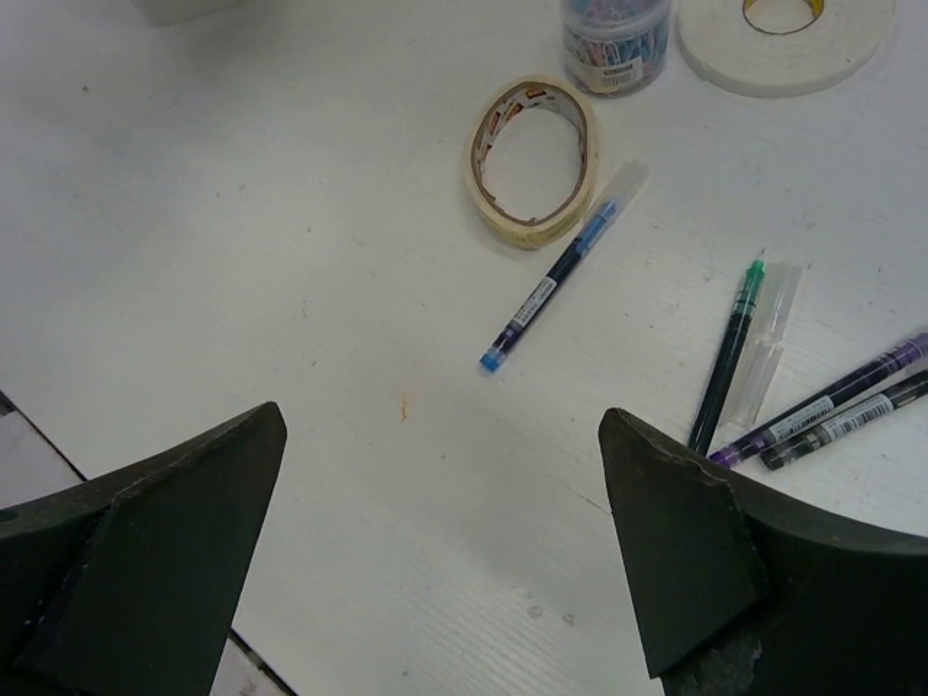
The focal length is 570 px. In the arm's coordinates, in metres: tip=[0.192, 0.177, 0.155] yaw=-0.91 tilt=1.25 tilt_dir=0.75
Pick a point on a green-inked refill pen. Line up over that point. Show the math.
Green-inked refill pen: pixel (732, 344)
Spot straight below the gripper: (521, 487)
Gap right in the image: about 0.105 m
Gap up in the image: about 0.064 m
Image right, in the arm's axes = (cos(yaw), sin(yaw)) = (cos(-0.91), sin(-0.91)) = (0.614, -0.790)
Image up, in the arm's axes = (-sin(yaw), cos(yaw)) = (0.790, 0.614)
Move = gap right * image right + gap up * image up = 0.105 * (0.614, -0.790) + 0.064 * (0.790, 0.614) = (0.115, -0.044) m
Goal = tip + move = (0.192, 0.177) + (0.115, -0.044) = (0.307, 0.133) m
Length of the move = sqrt(0.115^2 + (-0.044)^2) = 0.123 m
Lined up already (within 0.02 m)? 0.123 >= 0.02, so no
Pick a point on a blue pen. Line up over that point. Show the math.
Blue pen: pixel (632, 174)
Spot straight below the gripper: (521, 487)
Gap right in the image: about 0.069 m
Gap up in the image: about 0.170 m
Image right, in the arm's axes = (cos(yaw), sin(yaw)) = (cos(-0.91), sin(-0.91)) = (0.614, -0.790)
Image up, in the arm's axes = (-sin(yaw), cos(yaw)) = (0.790, 0.614)
Move = gap right * image right + gap up * image up = 0.069 * (0.614, -0.790) + 0.170 * (0.790, 0.614) = (0.177, 0.050) m
Goal = tip + move = (0.192, 0.177) + (0.177, 0.050) = (0.369, 0.227) m
Length of the move = sqrt(0.177^2 + 0.050^2) = 0.184 m
Lined up already (within 0.02 m)? 0.184 >= 0.02, so no
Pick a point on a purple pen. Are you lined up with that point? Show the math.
Purple pen: pixel (848, 387)
Spot straight below the gripper: (521, 487)
Gap right in the image: about 0.151 m
Gap up in the image: about 0.040 m
Image right, in the arm's axes = (cos(yaw), sin(yaw)) = (cos(-0.91), sin(-0.91)) = (0.614, -0.790)
Image up, in the arm's axes = (-sin(yaw), cos(yaw)) = (0.790, 0.614)
Move = gap right * image right + gap up * image up = 0.151 * (0.614, -0.790) + 0.040 * (0.790, 0.614) = (0.124, -0.095) m
Goal = tip + move = (0.192, 0.177) + (0.124, -0.095) = (0.316, 0.082) m
Length of the move = sqrt(0.124^2 + (-0.095)^2) = 0.156 m
Lined up (within 0.02 m)? 0.156 >= 0.02, so no
